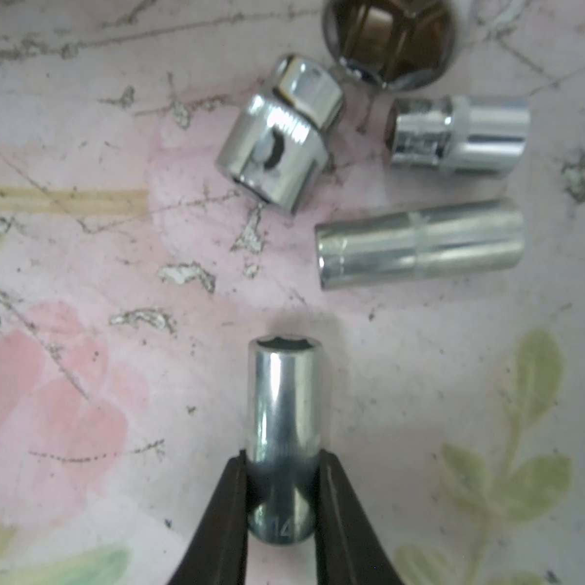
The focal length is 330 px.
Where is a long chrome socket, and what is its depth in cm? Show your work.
Pixel: (284, 433)
Endpoints: (247, 438), (321, 441)
Apparent span = sqrt((321 - 247)**2 + (441 - 438)**2) = 74 px
Actual span ~ 1.9 cm
Depth = focal length * actual span / apparent span = 330 * 1.9 / 74 = 8.5 cm
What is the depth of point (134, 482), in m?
0.105
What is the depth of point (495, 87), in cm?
8.8
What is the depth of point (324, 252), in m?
0.080
